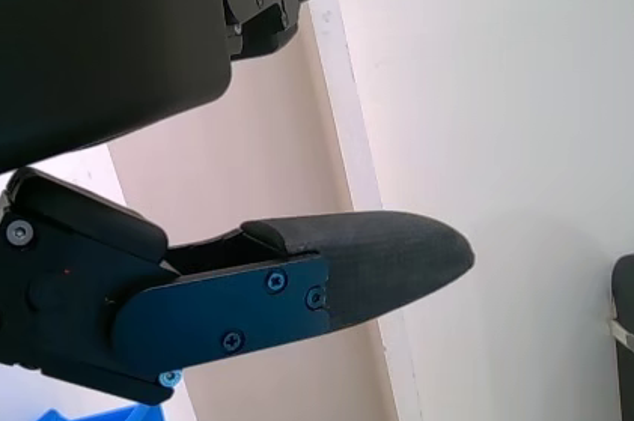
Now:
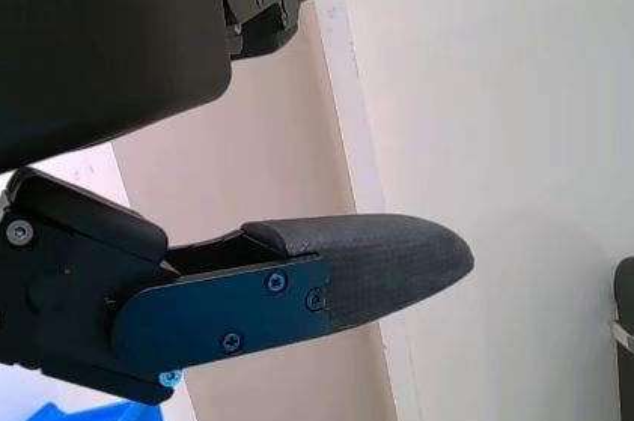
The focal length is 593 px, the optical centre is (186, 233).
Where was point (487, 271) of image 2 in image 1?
[484, 271]
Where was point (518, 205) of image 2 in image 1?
[515, 204]
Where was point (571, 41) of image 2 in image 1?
[565, 41]
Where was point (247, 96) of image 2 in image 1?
[244, 100]
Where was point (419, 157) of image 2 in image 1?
[416, 158]
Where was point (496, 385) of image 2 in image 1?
[496, 385]
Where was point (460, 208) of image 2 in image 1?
[457, 208]
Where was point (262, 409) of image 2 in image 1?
[263, 412]
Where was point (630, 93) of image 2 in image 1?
[624, 92]
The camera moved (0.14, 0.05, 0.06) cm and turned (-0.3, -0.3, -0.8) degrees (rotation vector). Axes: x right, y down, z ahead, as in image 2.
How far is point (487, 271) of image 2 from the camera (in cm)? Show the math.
In image 1: (484, 271)
Lens distortion: small
With the camera's turn undone = (484, 271) rotated by (0.3, 0.3, 0.8) degrees = (487, 272)
Parallax in y = 272 − 271 = 1 px, too small to triangulate
Estimated depth ≈ 70.3 cm
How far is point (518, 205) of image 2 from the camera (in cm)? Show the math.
In image 1: (515, 204)
Lens distortion: small
With the camera's turn undone = (515, 204) rotated by (0.3, 0.3, 0.8) degrees = (520, 205)
Parallax in x = 520 − 518 = 2 px, too small to triangulate
Estimated depth ≈ 67.5 cm
